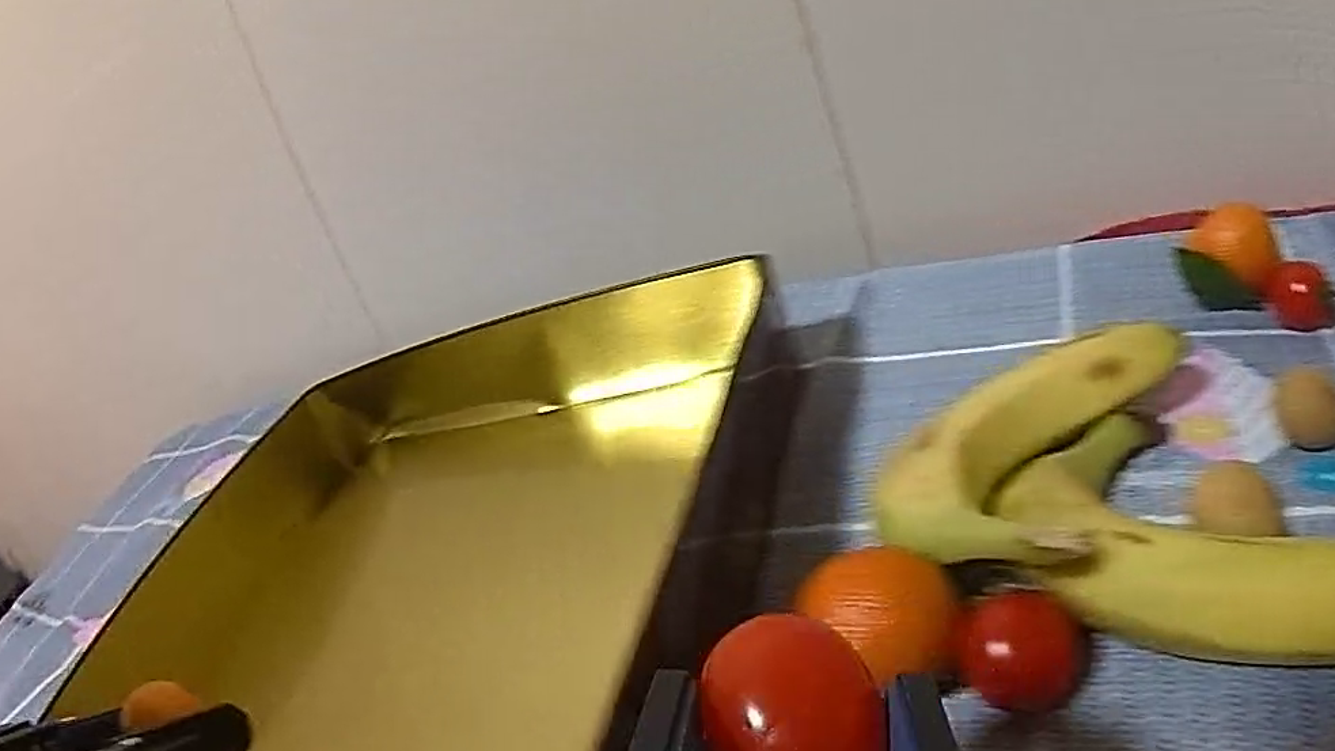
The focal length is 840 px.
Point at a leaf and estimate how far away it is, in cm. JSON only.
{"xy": [1216, 281], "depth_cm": 29.2}
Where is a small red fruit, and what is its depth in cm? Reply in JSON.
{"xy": [1299, 291], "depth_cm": 26.7}
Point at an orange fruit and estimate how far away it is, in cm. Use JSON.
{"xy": [158, 701], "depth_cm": 21.2}
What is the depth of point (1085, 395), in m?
0.249
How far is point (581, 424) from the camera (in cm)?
37.8
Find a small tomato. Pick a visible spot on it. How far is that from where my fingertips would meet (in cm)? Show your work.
Where the fingertips would meet: pixel (796, 699), depth ≈ 12.9 cm
Small tomato: pixel (1020, 651), depth ≈ 18.2 cm
Ahead = object depth − fingertip depth = 18.2 − 12.9 = 5.3 cm
Right of the fingertips ≈ 5.1 cm
Down from the fingertips ≈ 0.5 cm
Straight-line distance = √(ahead² + right² + down²) = √(5.3² + 5.1² + 0.5²) = 7.4 cm
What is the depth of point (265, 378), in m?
0.671
